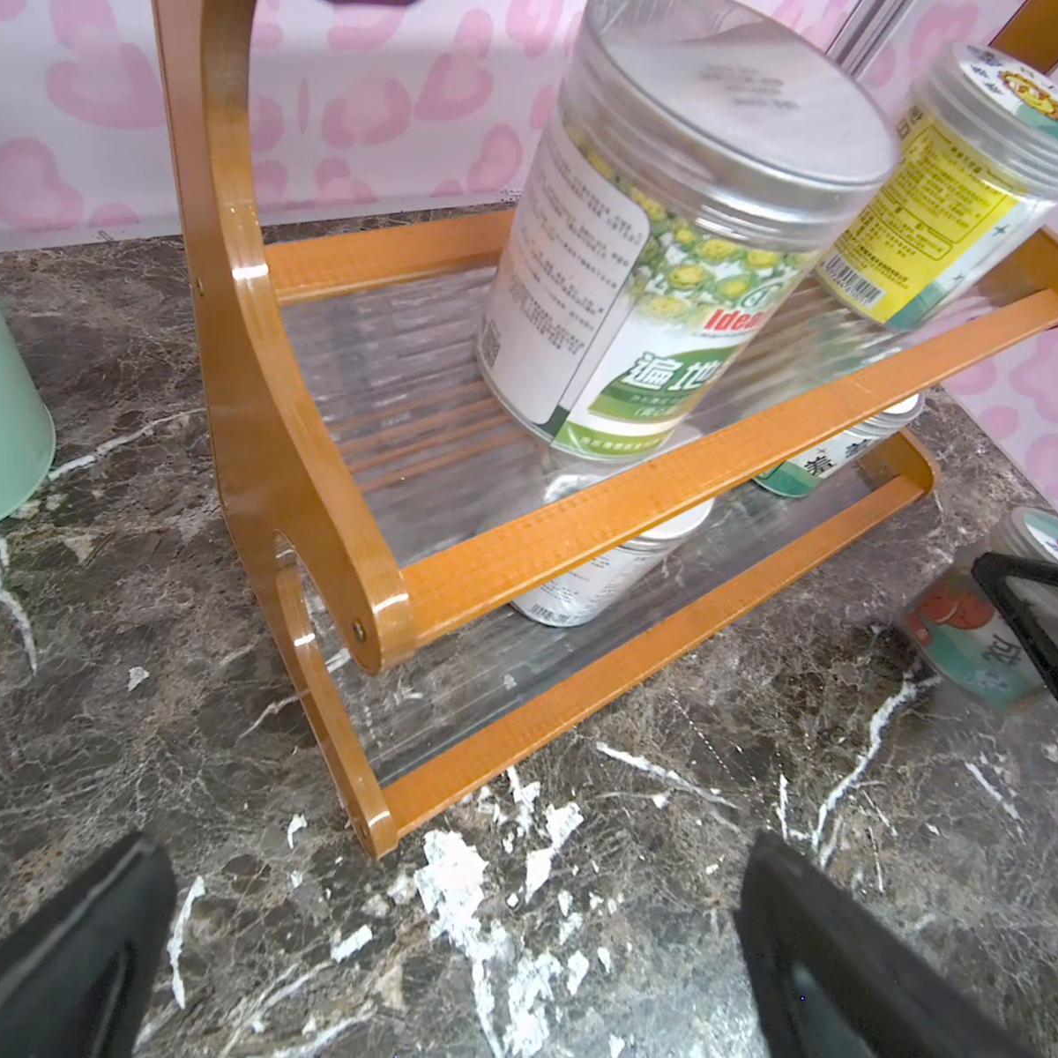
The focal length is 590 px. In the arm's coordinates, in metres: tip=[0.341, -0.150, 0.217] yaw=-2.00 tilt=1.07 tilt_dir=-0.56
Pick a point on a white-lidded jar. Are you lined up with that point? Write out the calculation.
White-lidded jar: pixel (1008, 145)
Going straight down, the gripper lands at: (346, 915)
Offset right in the image ≈ 0.219 m
Offset up in the image ≈ 0.239 m
Image right, in the arm's axes = (cos(yaw), sin(yaw)) = (cos(-2.00), sin(-2.00)) = (-0.416, -0.909)
Image up, in the arm's axes = (-sin(yaw), cos(yaw)) = (0.909, -0.416)
Move = offset right * image right + offset up * image up = 0.219 * (-0.416, -0.909) + 0.239 * (0.909, -0.416) = (0.126, -0.298) m
Target = tip + move = (0.341, -0.150) + (0.126, -0.298) = (0.467, -0.448) m
Length of the move = sqrt(0.126^2 + (-0.298)^2) = 0.324 m
Lined up (within 0.02 m)? 0.324 >= 0.02, so no
